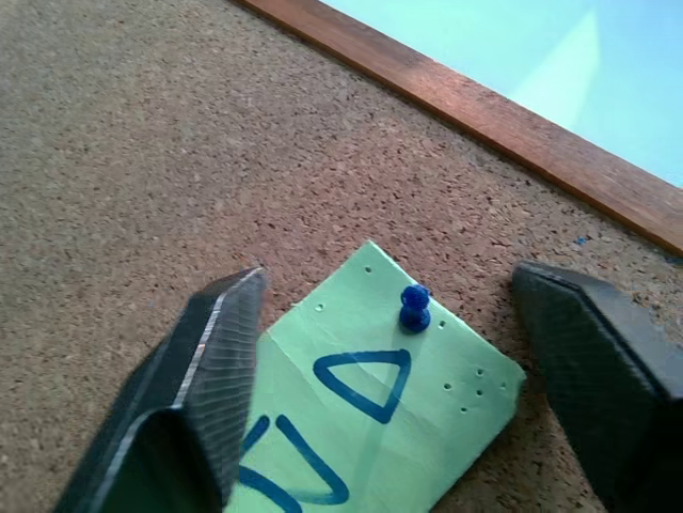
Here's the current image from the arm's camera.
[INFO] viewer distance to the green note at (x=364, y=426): 9 centimeters
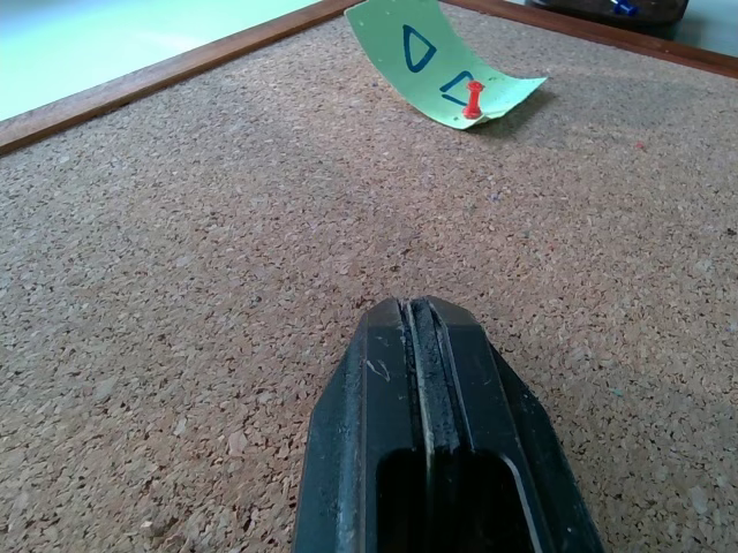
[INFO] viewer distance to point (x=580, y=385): 10 centimeters
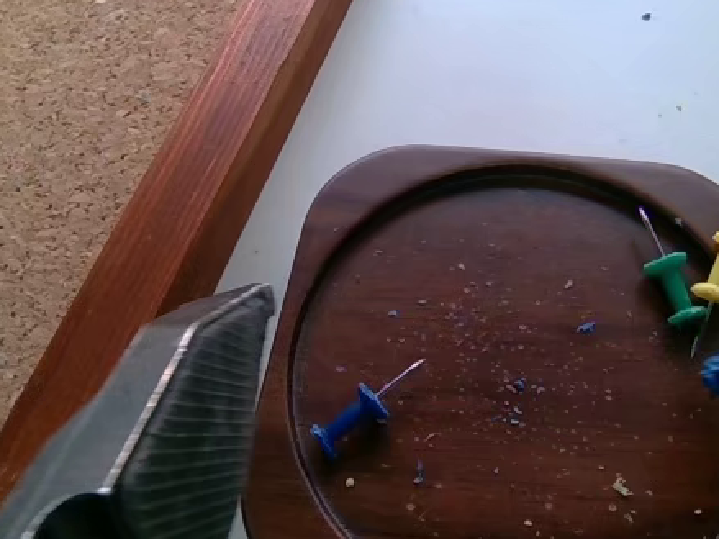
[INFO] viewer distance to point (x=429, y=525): 10 centimeters
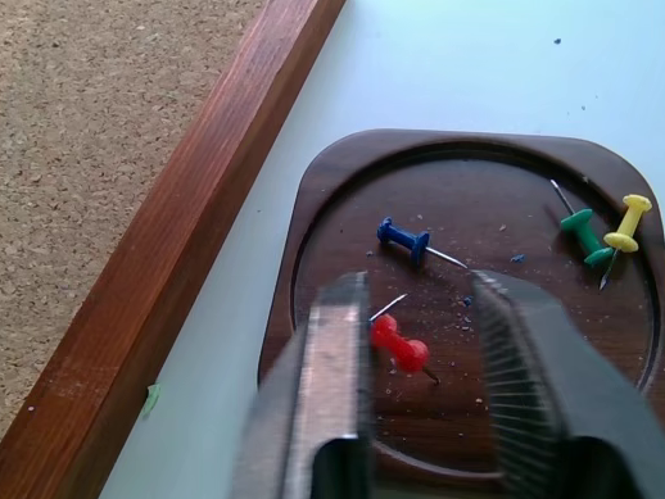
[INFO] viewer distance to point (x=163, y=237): 13 centimeters
